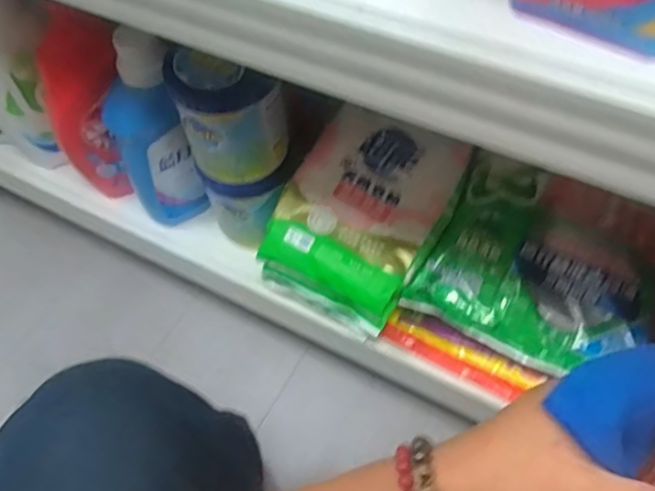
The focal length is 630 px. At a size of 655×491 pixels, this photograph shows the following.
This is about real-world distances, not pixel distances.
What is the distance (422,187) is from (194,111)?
258 millimetres

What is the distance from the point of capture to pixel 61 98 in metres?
0.78

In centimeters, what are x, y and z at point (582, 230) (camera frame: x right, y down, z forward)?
(26.5, -1.6, 65.7)

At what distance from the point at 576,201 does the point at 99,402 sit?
51.1cm

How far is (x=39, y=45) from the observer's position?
2.392 ft

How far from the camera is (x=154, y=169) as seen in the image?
2.476ft

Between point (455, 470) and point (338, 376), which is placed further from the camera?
point (338, 376)

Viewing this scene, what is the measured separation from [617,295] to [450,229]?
17.8cm

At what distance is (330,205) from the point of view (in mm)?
700

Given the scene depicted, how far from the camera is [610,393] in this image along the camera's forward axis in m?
0.28

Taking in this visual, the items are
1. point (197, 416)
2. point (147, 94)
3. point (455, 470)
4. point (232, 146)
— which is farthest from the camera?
point (147, 94)

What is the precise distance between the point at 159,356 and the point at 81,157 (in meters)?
0.33

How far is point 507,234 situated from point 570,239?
64mm

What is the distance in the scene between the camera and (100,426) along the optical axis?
1.241 ft

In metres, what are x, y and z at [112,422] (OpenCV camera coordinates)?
(-0.132, 0.109, 0.381)

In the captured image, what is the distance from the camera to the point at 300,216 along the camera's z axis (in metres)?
0.69

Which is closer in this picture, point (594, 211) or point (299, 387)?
point (594, 211)

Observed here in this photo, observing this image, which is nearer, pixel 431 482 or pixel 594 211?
pixel 431 482

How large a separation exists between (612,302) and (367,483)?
416 millimetres

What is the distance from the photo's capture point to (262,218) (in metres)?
0.75

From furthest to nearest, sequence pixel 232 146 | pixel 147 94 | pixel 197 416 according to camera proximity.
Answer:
pixel 147 94
pixel 232 146
pixel 197 416

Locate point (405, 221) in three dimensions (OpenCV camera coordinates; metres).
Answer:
(0.086, -0.027, 0.690)

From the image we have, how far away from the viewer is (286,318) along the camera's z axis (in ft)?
2.92
